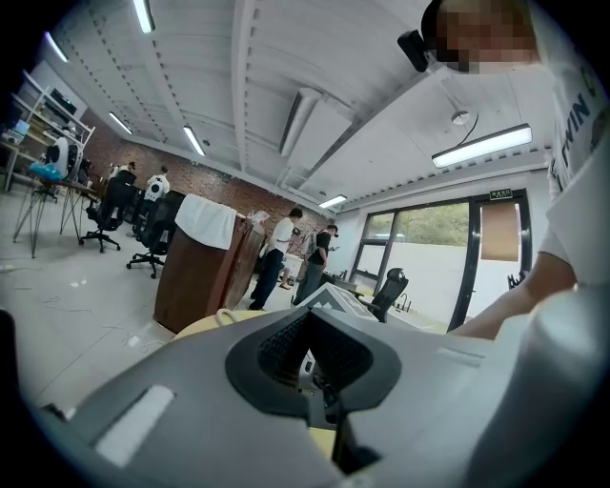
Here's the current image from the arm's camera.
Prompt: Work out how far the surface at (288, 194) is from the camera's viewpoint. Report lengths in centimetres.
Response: 431.3 centimetres

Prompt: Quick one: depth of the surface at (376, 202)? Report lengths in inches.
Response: 125.0 inches

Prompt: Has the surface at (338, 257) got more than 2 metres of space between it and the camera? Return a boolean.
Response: True

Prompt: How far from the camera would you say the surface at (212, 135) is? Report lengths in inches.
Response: 103.7 inches

